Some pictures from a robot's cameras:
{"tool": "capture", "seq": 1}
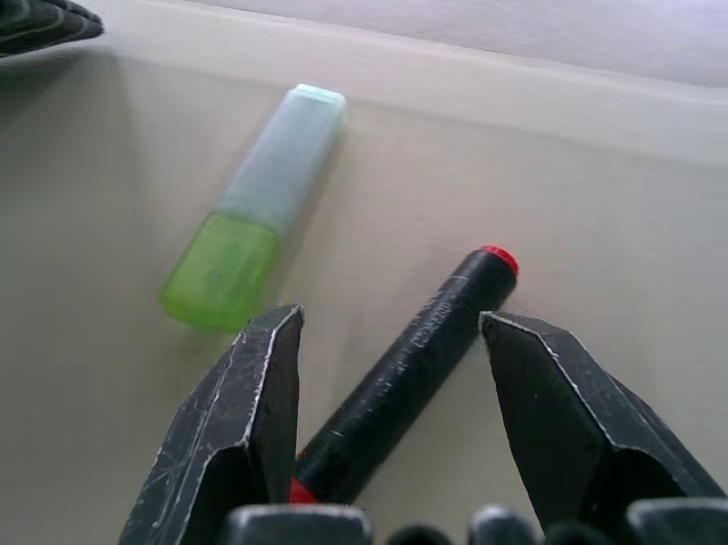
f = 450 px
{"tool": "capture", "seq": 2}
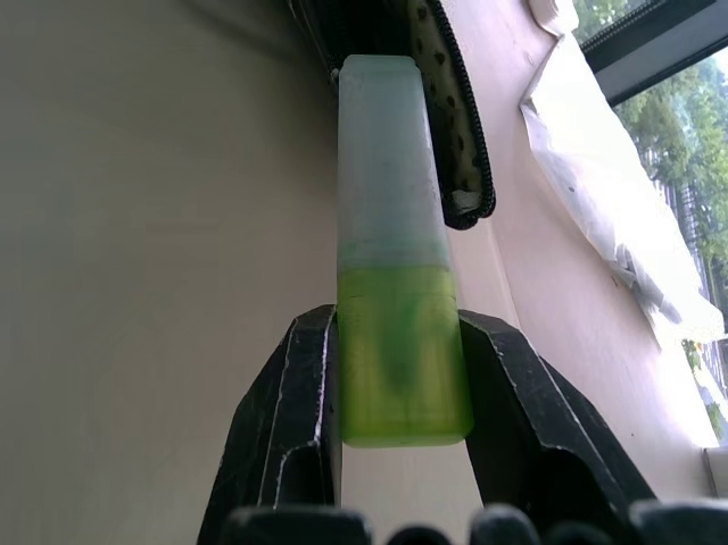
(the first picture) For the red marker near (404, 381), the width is 0.7 in.
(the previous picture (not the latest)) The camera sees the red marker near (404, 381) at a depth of 4.7 in.
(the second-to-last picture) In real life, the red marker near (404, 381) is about 3.4 in long.
